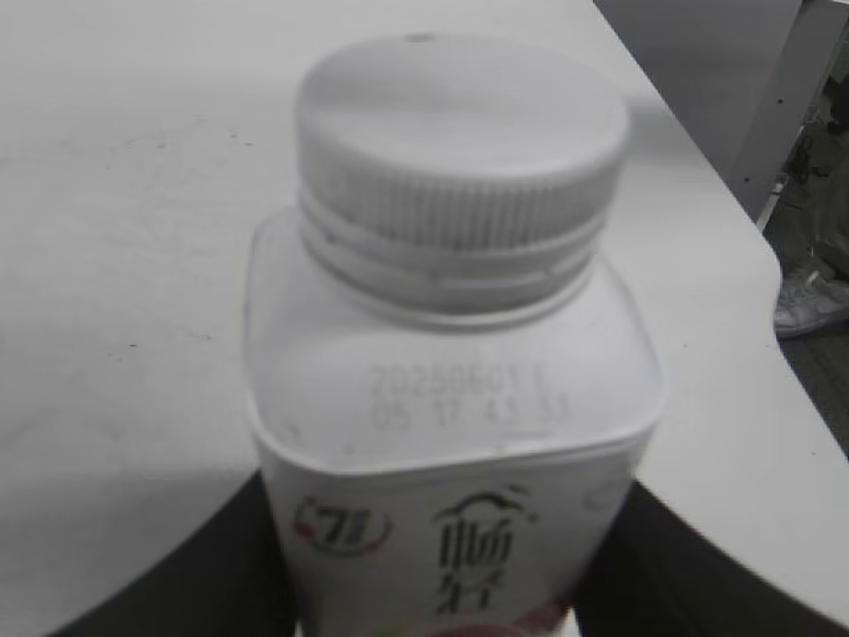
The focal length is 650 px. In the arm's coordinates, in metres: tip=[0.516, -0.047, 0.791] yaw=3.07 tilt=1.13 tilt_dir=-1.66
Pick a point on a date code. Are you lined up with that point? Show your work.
Date code: pixel (453, 400)
Going straight down, the gripper lands at: (425, 603)
Offset right in the picture ≈ -0.002 m
Offset up in the picture ≈ -0.015 m (measured in the arm's xy plane; from this camera angle, the point appears above the landing spot)
Picture right, in the arm's axes = (cos(yaw), sin(yaw)) = (cos(3.07), sin(3.07)) = (-0.997, 0.072)
Picture up, in the arm's axes = (-sin(yaw), cos(yaw)) = (-0.072, -0.997)
Move = offset right × picture right + offset up × picture up = -0.002 × (-0.997, 0.072) + (-0.015) × (-0.072, -0.997) = (0.003, 0.015) m
Goal = tip + move = (0.516, -0.047) + (0.003, 0.015) = (0.519, -0.032) m
Length of the move = √(0.003² + 0.015²) = 0.015 m
Lined up (within 0.02 m)? 0.015 < 0.02, so yes
